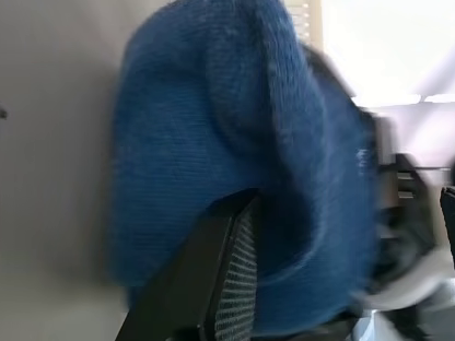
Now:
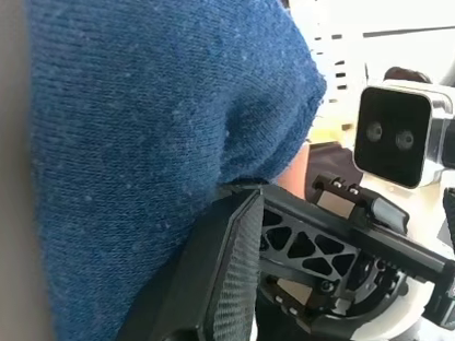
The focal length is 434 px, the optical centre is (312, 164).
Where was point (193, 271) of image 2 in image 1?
on the gripper
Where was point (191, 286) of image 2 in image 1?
on the gripper
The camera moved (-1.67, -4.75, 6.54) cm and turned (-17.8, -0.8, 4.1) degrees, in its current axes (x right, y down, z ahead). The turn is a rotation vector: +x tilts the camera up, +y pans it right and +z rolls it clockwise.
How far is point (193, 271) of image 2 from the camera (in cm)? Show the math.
Match in image 1: it moves with the camera, so can't triangulate
Depth: about 6.9 cm
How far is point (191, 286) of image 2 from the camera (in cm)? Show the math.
Match in image 1: it moves with the camera, so can't triangulate
Depth: about 6.6 cm
